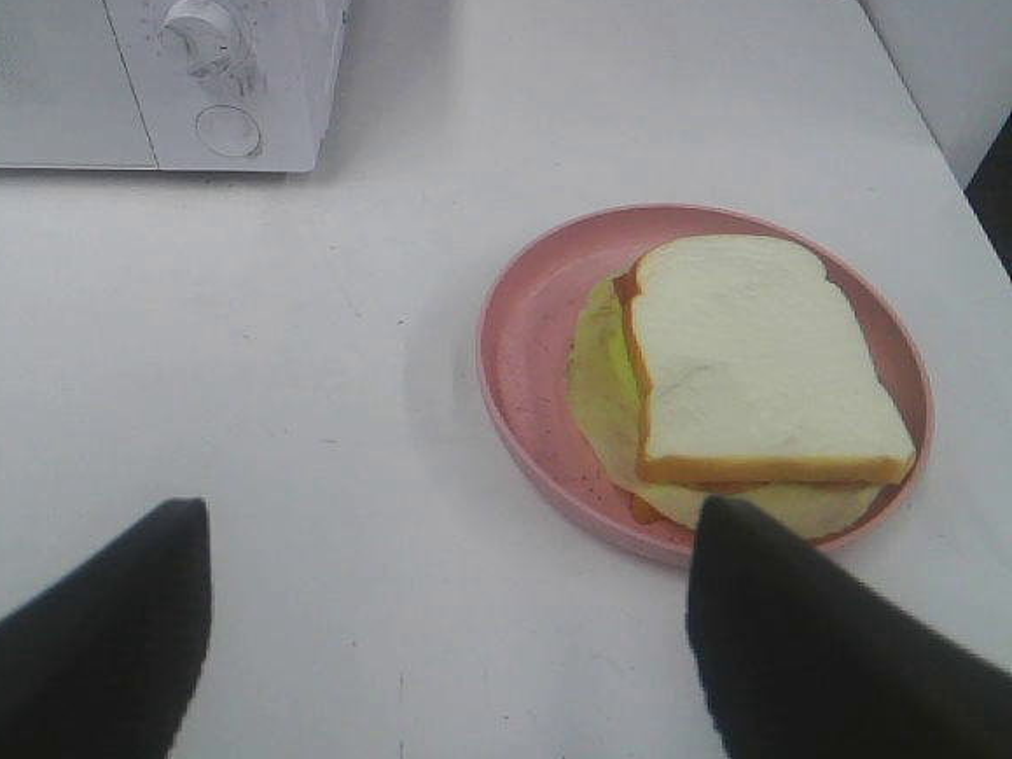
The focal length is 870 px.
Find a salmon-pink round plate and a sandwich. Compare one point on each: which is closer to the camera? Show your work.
Salmon-pink round plate: pixel (528, 322), depth ≈ 45.7 cm
Sandwich: pixel (722, 371), depth ≈ 38.2 cm
Comparison: 38.2 < 45.7
Closer to the camera: sandwich
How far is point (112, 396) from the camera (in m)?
0.44
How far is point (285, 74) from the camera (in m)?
0.47
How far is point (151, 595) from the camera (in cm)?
9.6
